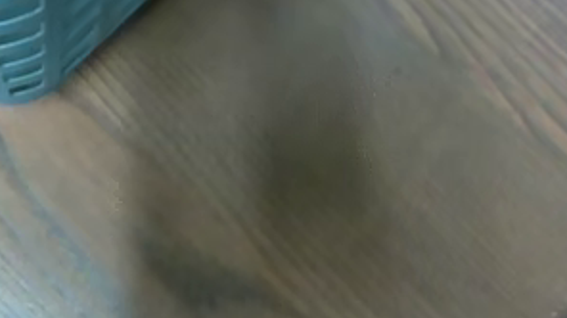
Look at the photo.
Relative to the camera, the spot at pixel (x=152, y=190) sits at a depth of 34.0 cm.
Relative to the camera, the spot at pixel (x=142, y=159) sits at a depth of 34.2 cm.
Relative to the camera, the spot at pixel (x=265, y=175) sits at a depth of 36.2 cm.
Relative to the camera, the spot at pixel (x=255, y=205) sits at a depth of 35.6 cm.
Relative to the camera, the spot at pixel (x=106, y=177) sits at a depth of 33.4 cm.
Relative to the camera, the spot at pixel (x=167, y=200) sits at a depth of 34.1 cm.
